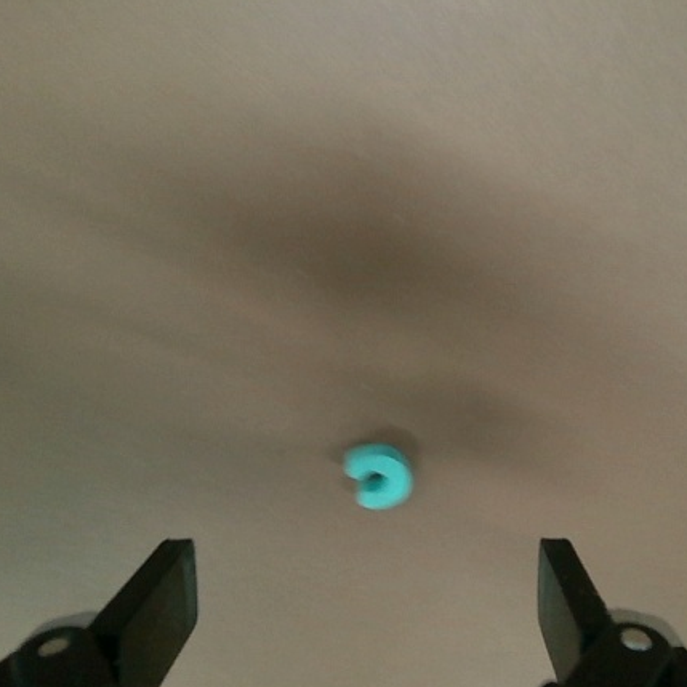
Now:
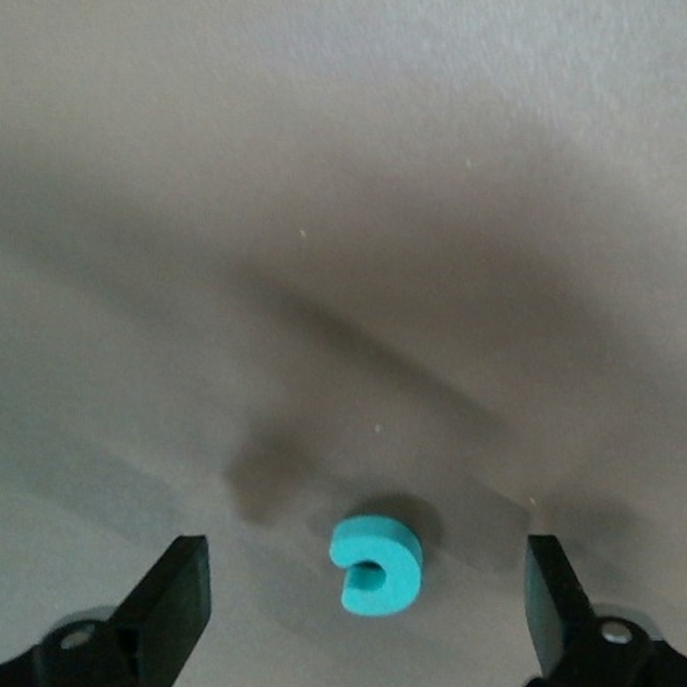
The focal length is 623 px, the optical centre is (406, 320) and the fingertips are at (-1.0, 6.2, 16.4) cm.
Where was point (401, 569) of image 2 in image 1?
[398, 475]
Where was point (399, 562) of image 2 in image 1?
[397, 471]
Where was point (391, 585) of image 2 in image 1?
[392, 486]
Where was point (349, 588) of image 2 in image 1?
[363, 491]
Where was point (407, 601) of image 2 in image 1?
[405, 495]
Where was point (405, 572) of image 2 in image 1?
[402, 477]
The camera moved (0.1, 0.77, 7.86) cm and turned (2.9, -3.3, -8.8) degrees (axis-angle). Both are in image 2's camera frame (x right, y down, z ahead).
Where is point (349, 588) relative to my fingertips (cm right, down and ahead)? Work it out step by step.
Same point in image 1: (363, 491)
Lens distortion: small
Corrected for the turn = (363, 491) rotated by (-2.9, 3.3, 8.8) degrees = (370, 519)
Disparity in y = 519 - 588 = -69 px
Pixels from centre = 519 - 320 = 199 px
Depth = (focal length * move down - pixels from centre * move ahead) / disparity = (623 * 0.77 - 199 * 7.86) / (-69) = (479.71 - 1564.14) / (-69) = -1084.43 / (-69) = 15.7 cm
Right of the camera = (x - centre x) * depth / focal length = (349 - 406) * 15.7 / 623 = -1.4 cm
Down from the camera = (y - centre y) * depth / focal length = (588 - 320) * 15.7 / 623 = 6.8 cm
Offset = (right, down, depth) - fingertips = (-1.4, 6.8, 15.7) - (-1.0, 6.2, 16.4) = (-0.4, 0.6, -0.7) cm
Between the fingers? yes
